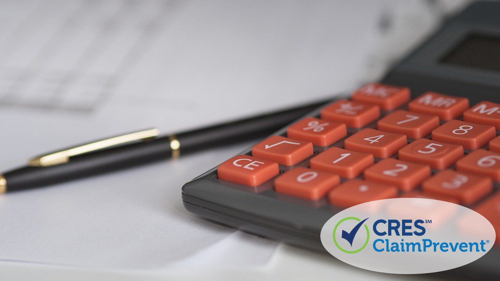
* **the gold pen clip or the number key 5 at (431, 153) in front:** number key 5
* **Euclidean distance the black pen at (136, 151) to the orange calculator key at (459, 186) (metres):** 0.101
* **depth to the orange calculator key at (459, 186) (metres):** 0.209
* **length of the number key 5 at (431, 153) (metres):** 0.016
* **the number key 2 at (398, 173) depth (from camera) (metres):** 0.217
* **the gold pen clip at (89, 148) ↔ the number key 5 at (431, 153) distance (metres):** 0.101
